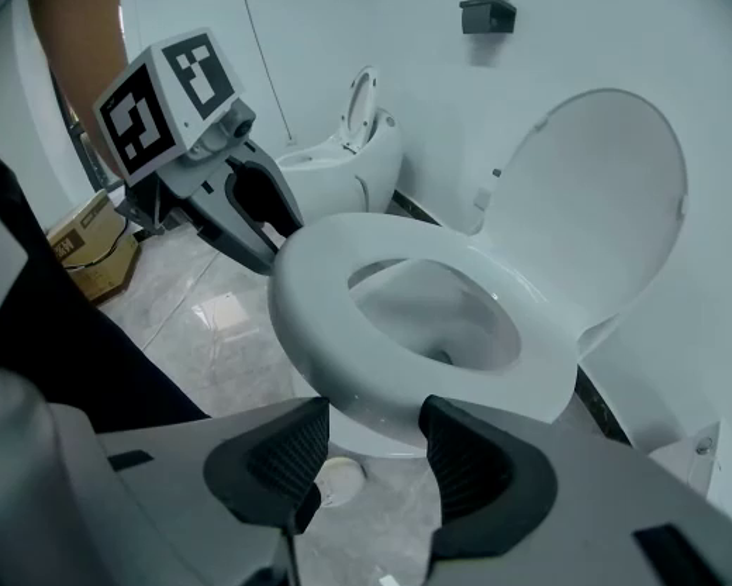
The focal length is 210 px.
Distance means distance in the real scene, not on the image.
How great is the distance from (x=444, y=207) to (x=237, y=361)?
46.10 inches

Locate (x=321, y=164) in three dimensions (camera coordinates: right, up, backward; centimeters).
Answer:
(-19.8, 56.8, -85.9)

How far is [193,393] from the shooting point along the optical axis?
0.627 meters

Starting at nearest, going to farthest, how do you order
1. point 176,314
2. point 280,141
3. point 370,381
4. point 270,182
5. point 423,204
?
point 370,381
point 270,182
point 176,314
point 423,204
point 280,141

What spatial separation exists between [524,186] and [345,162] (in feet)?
2.399

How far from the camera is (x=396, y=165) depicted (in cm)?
98.2

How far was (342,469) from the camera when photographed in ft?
1.476

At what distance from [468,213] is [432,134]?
1.458ft

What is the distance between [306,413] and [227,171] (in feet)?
0.594

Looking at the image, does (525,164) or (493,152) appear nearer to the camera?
(525,164)

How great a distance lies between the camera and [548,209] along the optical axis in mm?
319

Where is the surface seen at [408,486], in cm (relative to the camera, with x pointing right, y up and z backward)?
(11.3, -52.8, -45.5)

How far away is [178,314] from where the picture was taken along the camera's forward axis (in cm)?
83.7

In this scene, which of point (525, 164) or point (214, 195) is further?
point (525, 164)

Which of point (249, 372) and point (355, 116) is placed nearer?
point (249, 372)

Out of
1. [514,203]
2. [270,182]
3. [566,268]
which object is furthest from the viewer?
[514,203]

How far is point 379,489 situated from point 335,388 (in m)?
0.591

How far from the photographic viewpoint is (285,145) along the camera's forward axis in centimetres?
135.0

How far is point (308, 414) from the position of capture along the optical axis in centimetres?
8.6

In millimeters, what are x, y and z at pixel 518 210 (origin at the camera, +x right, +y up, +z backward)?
(315, 173, -371)

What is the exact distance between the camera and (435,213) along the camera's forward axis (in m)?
1.112

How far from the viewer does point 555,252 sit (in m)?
0.324

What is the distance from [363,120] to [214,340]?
1.108 meters
